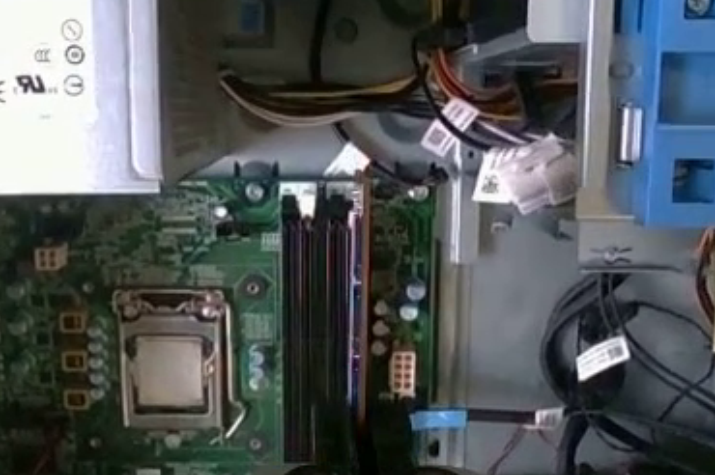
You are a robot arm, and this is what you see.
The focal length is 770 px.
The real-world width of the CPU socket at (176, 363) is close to 5.0 cm.
